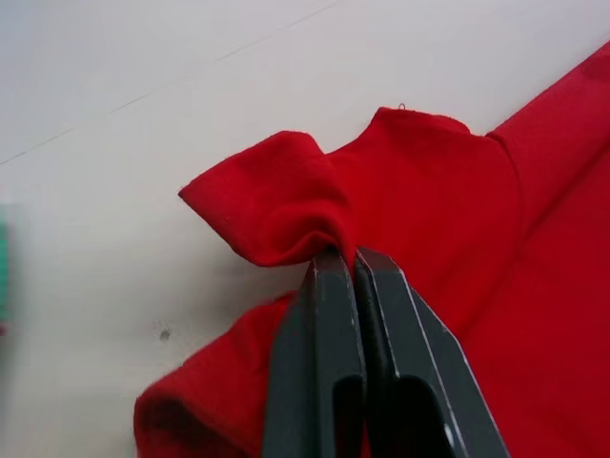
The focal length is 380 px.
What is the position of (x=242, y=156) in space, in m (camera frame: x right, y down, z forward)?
(-0.019, -0.021, 0.111)

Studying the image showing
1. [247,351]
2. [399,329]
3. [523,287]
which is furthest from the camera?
[523,287]

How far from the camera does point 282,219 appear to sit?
0.313 ft

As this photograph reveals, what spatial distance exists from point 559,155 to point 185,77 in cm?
19.4

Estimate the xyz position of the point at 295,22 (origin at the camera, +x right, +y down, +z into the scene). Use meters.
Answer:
(-0.007, -0.138, 0.254)

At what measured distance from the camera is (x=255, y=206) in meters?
0.102

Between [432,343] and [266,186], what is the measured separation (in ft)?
0.204

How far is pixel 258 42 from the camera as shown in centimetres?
24.1

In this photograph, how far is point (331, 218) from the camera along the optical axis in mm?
88

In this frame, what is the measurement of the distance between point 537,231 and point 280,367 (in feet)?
0.389

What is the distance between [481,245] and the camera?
121 millimetres

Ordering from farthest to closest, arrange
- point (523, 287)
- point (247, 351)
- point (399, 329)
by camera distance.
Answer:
point (523, 287) > point (247, 351) > point (399, 329)

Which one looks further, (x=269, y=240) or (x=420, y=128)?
(x=420, y=128)

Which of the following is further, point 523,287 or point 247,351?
point 523,287

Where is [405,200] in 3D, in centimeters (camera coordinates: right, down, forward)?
(3.4, -0.9, 12.9)

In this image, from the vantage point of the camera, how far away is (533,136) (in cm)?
15.7

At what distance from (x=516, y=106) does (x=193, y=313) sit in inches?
6.90

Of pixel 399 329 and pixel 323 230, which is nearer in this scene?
pixel 399 329

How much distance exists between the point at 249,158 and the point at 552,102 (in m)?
0.149

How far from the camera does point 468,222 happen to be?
0.125 meters

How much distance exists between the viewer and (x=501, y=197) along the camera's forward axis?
13.5 cm

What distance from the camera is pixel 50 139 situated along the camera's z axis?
0.189 meters

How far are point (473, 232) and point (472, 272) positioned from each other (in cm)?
1.5
